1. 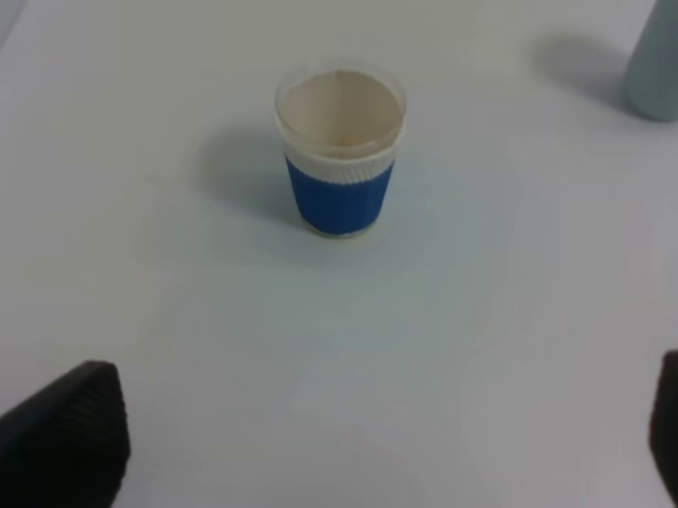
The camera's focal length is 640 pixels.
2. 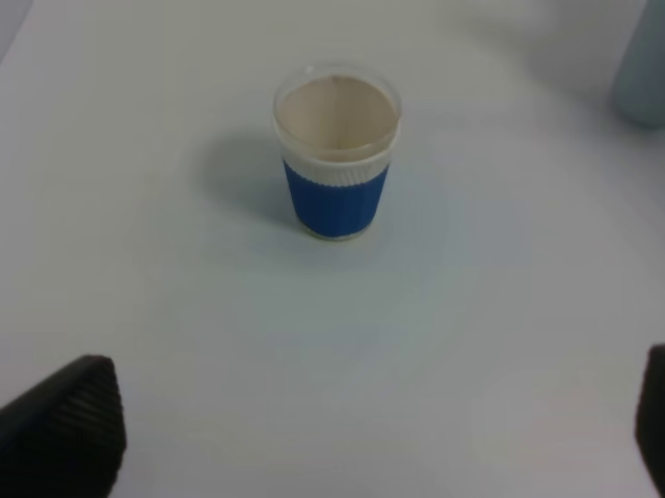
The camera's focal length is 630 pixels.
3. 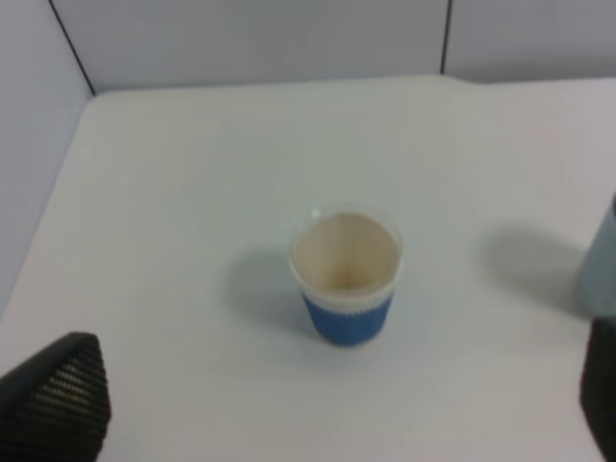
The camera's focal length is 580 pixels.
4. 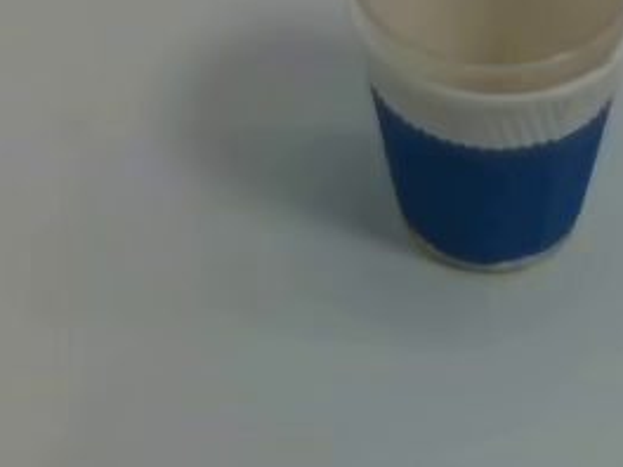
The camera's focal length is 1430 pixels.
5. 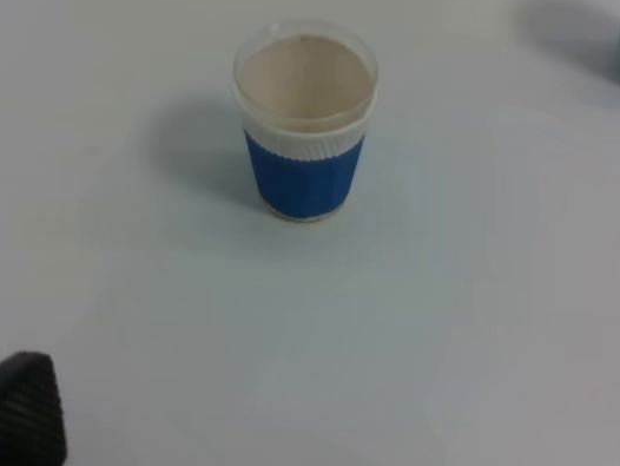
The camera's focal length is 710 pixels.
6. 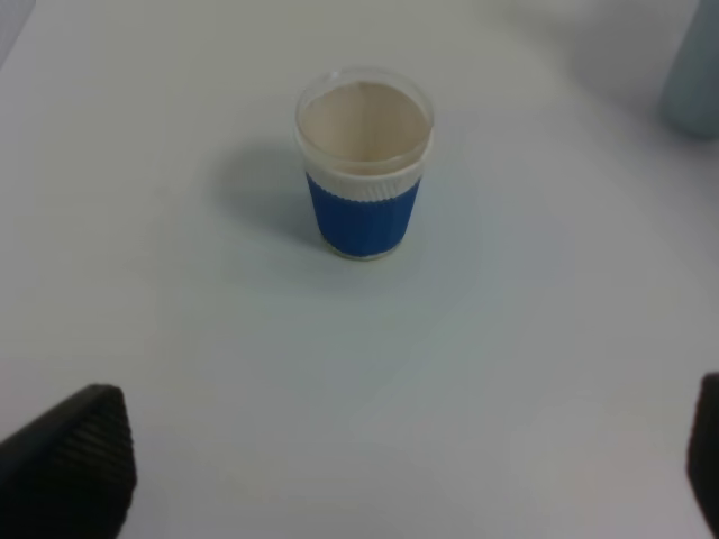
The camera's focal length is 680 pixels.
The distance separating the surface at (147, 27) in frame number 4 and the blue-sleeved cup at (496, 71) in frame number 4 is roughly 19.1 cm.
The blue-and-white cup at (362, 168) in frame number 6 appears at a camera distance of 34.8 cm.
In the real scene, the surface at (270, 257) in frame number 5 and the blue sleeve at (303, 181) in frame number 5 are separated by 5.3 cm, point to point.
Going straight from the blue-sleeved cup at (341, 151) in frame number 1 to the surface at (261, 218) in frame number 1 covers 11.1 cm.
